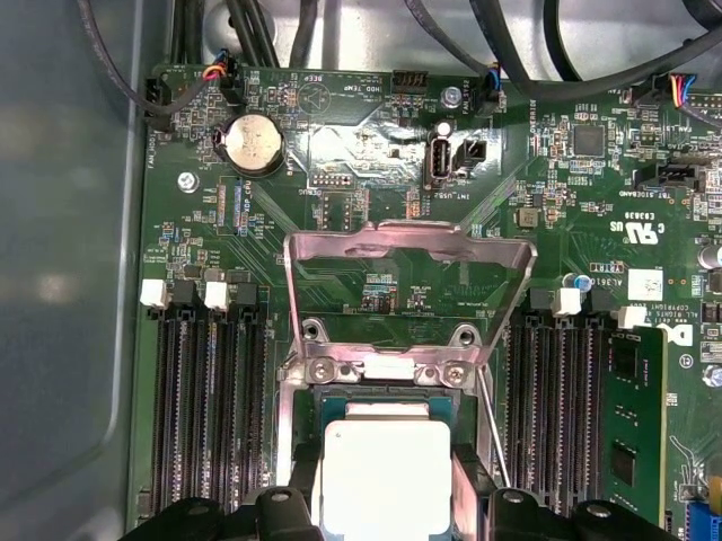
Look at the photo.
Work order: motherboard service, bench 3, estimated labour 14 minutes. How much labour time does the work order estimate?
14 minutes
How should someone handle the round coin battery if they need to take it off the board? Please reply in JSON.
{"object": "coin battery", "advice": ["disconnect the power first", "release the holder's clip gently", "hold the battery by its edges", "avoid prying with metal tools"]}
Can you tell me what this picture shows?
A gripper is positioned over a processor on a green computer motherboard, with the socket's metal frame flipped open, memory slots on both sides and cables along the top.
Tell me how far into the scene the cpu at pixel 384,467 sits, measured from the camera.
About 14.8 centimetres
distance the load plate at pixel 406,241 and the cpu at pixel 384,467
About 7.7 centimetres
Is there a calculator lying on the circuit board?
No, there is no calculator on the board.
